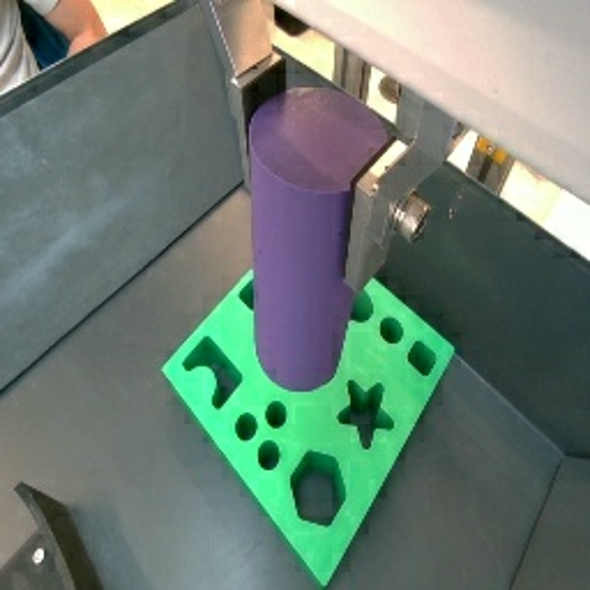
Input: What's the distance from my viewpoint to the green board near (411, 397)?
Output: 36.9 cm
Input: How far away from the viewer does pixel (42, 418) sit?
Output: 41.5 cm
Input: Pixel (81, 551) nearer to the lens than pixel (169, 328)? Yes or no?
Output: yes
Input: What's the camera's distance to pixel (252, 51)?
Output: 13.1 cm
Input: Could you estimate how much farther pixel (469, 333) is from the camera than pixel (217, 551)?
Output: 7.0 cm
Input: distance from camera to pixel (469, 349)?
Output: 43.0 cm
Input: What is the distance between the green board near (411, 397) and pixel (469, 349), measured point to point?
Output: 11.4 cm
